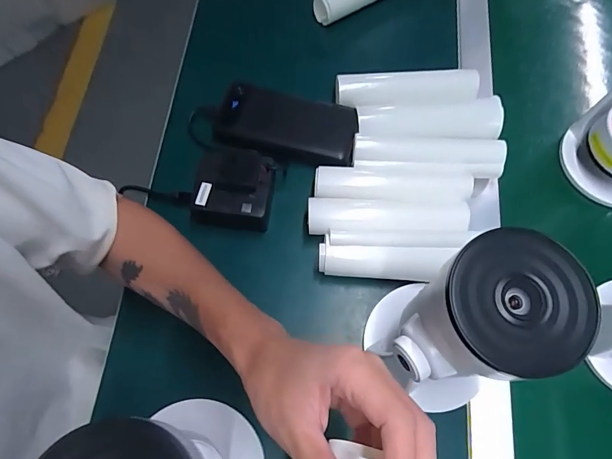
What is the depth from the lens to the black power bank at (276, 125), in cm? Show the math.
Edge pixels: (217, 111), (354, 142)
Physical size parallel to the image plane ≈ 15.9 cm
Size in the image = √((354 − 217)² + (142 − 111)²) = 140 px
Focal length ≈ 400 px
Depth = focal length × physical size / size in the image = 400 × 15.9 / 140 = 45.4 cm
